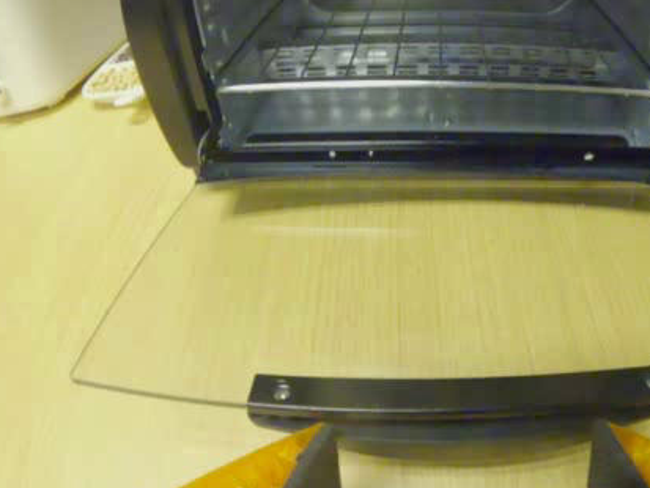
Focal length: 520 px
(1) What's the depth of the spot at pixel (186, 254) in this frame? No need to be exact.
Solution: Approximately 26 cm.
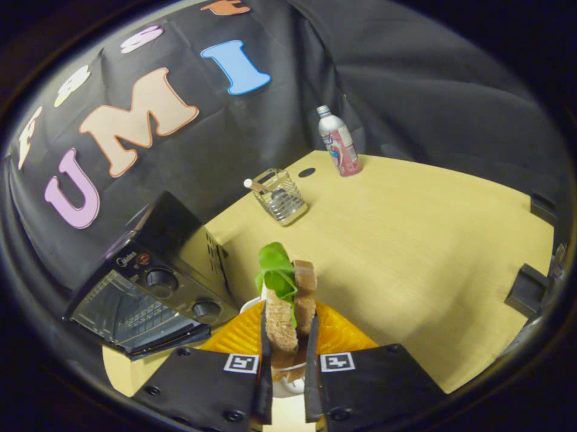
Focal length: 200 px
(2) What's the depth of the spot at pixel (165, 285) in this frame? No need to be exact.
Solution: Approximately 17 cm.
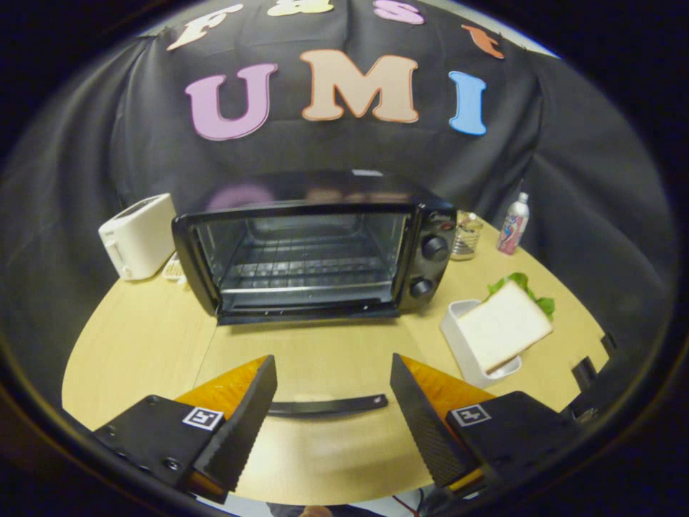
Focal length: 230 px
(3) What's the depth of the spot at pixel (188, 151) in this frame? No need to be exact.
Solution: Approximately 53 cm.
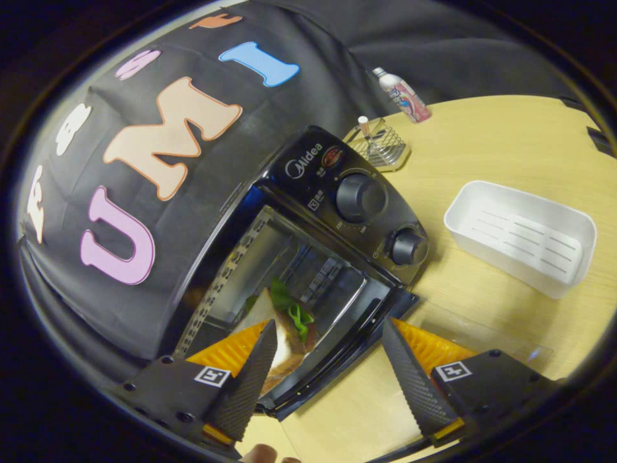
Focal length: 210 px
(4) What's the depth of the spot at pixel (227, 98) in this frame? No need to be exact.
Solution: Approximately 48 cm.
